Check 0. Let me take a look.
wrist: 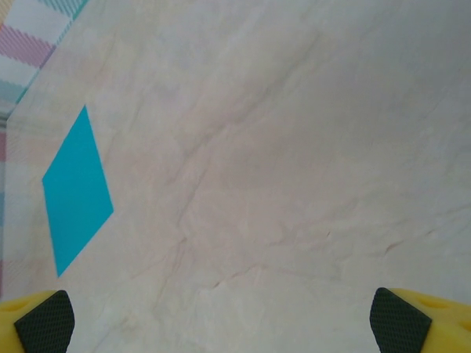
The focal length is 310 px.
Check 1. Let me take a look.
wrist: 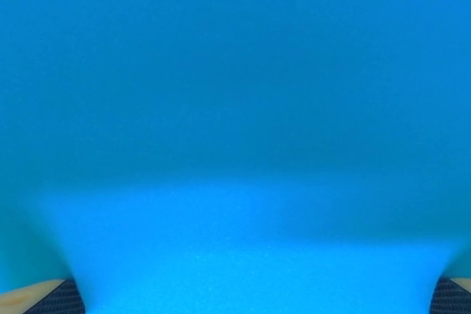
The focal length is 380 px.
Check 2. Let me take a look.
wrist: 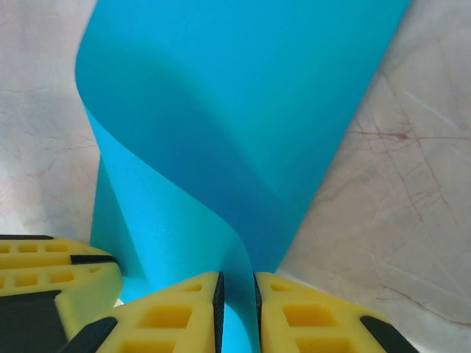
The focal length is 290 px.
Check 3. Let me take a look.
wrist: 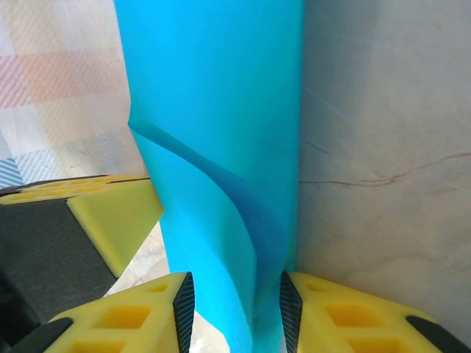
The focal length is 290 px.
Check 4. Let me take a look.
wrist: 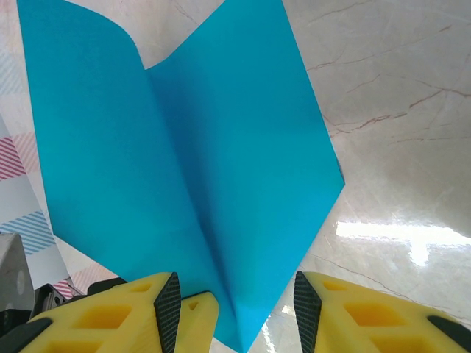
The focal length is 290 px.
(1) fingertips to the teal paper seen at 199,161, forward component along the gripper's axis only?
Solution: Measured along the approach axis, the fingertips are short of the teal paper seen at 199,161 by 8.7cm.
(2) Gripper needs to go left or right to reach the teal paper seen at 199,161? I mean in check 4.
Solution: In the photo, the teal paper seen at 199,161 is found to the left of the gripper.
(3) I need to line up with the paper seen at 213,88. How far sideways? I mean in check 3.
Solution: Relative to the jaws, the side-to-side position of the paper seen at 213,88 is 0.7cm left.
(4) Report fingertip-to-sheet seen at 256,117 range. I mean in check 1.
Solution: The sheet seen at 256,117 lies roughly 4.8cm from the fingertips.
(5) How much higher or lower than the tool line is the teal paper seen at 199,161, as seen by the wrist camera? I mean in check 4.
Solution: To line the gripper up with the teal paper seen at 199,161 in its own frame, it must move 0.7cm up.
